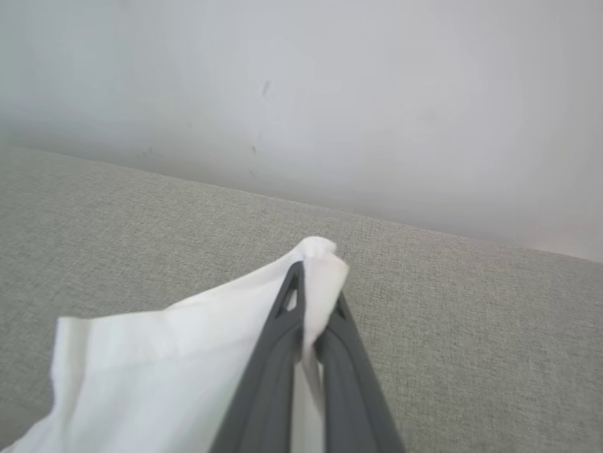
Which one is more in the foreground, the white wall at pixel (353, 94) or the white sleeve at pixel (164, 365)? Reply in plain English. Looks like the white sleeve.
Which one is more in the foreground, the point at (169, 132) or the point at (17, 153)? Reply in plain English. Looks like the point at (17, 153).
Which one is more in the foreground, the point at (456, 372) or the point at (326, 159)? Reply in plain English. Looks like the point at (456, 372).
Which one is more in the foreground, the point at (38, 21) or the point at (134, 249)? Reply in plain English. Looks like the point at (134, 249).
distance the white wall at pixel (353, 94) and the point at (456, 372)
Reply in plain English. They're about 10.4 inches apart.
How far back from the lens is the point at (292, 82)? Reply in plain English. Somewhere near 12.9 inches.
